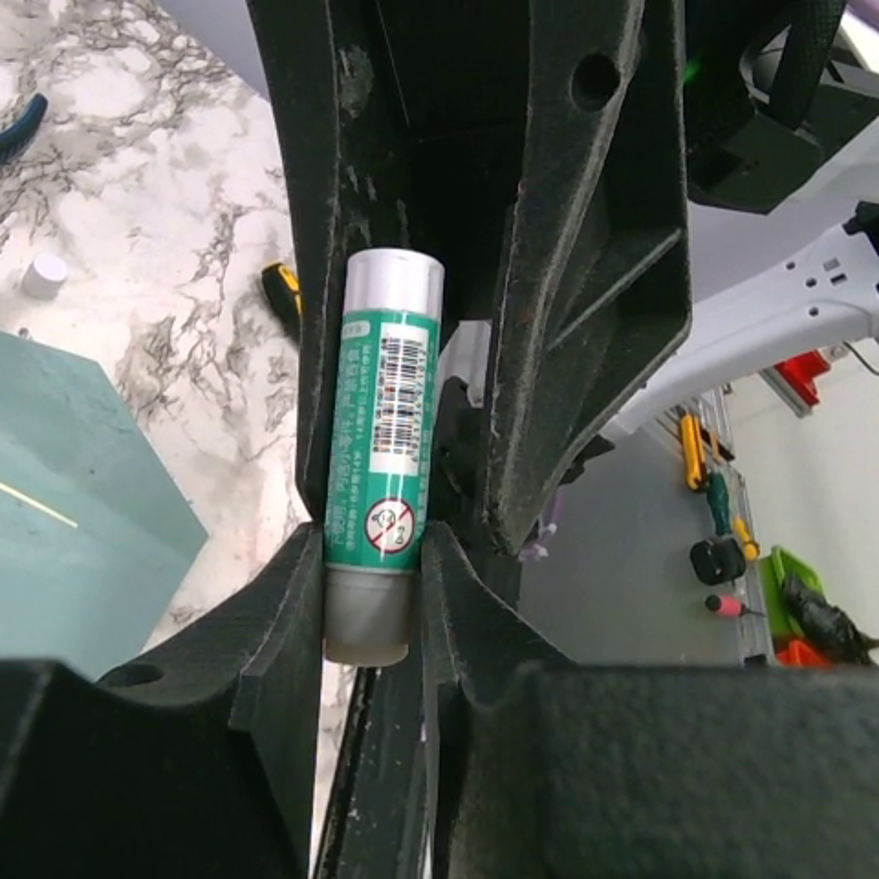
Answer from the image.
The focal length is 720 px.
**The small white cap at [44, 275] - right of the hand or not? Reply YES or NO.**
NO

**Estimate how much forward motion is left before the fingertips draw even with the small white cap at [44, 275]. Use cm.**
26.1 cm

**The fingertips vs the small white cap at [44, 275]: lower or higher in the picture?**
lower

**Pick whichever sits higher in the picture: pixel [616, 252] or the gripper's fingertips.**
pixel [616, 252]

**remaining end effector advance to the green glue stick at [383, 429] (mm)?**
7 mm

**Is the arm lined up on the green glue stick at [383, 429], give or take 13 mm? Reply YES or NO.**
NO

